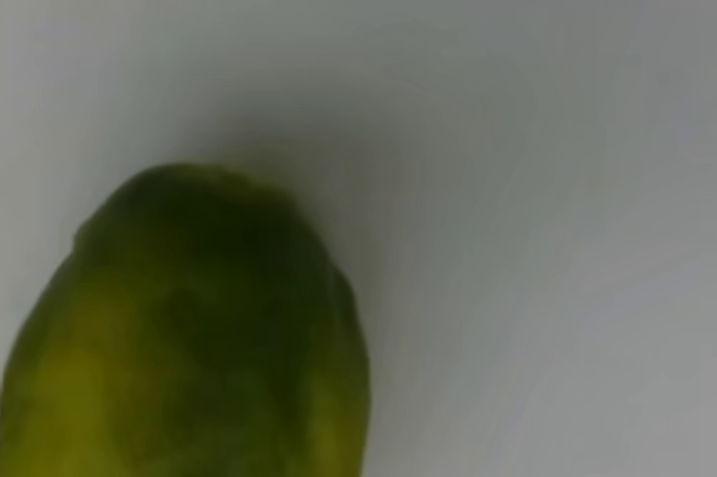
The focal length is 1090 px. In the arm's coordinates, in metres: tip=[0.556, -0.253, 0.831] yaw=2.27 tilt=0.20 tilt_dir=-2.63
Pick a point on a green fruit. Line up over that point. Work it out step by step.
Green fruit: pixel (184, 390)
Going straight down, the gripper lands at: (352, 165)
Error right in the image ≈ -0.028 m
Error up in the image ≈ -0.021 m
Image right, in the arm's axes = (cos(yaw), sin(yaw)) = (cos(2.27), sin(2.27)) = (-0.644, 0.765)
Image up, in the arm's axes = (-sin(yaw), cos(yaw)) = (-0.765, -0.644)
Move = error right × image right + error up × image up = -0.028 × (-0.644, 0.765) + (-0.021) × (-0.765, -0.644) = (0.034, -0.008) m
Goal = tip + move = (0.556, -0.253) + (0.034, -0.008) = (0.590, -0.261) m
Distance to move = √(0.034² + (-0.008)²) = 0.035 m
Already lined up (within 0.02 m)? 0.035 ≥ 0.02, so no
